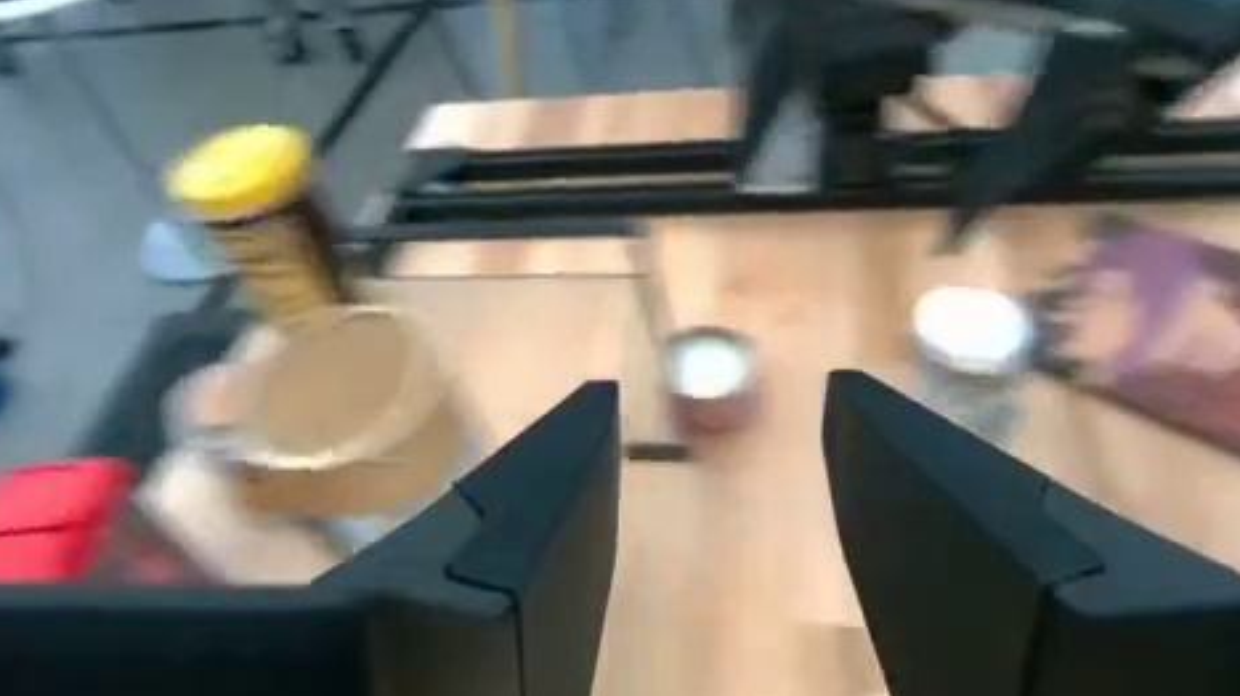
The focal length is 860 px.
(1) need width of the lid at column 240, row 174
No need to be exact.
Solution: 5 centimeters.
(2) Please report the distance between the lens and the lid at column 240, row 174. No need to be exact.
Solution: 33 centimeters.
